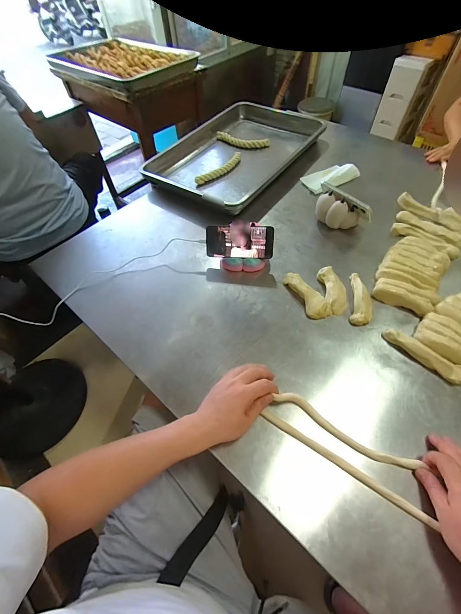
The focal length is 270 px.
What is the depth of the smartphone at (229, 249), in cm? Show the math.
Edges: (205, 240), (274, 242)
Actual size across the line of sight: about 16.9 cm
Apparent size = sqrt((274 - 205)^2 + (242 - 240)^2) = 69 px
Depth = focal length * actual size / apparent size = 270 * 16.9 / 69 = 66.1 cm
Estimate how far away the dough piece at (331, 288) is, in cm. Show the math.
Edges: (324, 267), (342, 314)
Actual size across the line of sight: about 11.6 cm
Apparent size = sqrt((342 - 324)^2 + (314 - 267)^2) = 50 px
Depth = focal length * actual size / apparent size = 270 * 11.6 / 50 = 62.6 cm
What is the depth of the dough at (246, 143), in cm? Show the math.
Edges: (216, 137), (269, 146)
Actual size across the line of sight: about 21.1 cm
Apparent size = sqrt((269 - 216)^2 + (146 - 137)^2) = 54 px
Depth = focal length * actual size / apparent size = 270 * 21.1 / 54 = 105.5 cm
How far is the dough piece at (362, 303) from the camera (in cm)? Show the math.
Edges: (357, 273), (356, 326)
Actual size across the line of sight: about 11.8 cm
Apparent size = sqrt((357 - 356)^2 + (326 - 273)^2) = 53 px
Depth = focal length * actual size / apparent size = 270 * 11.8 / 53 = 60.1 cm
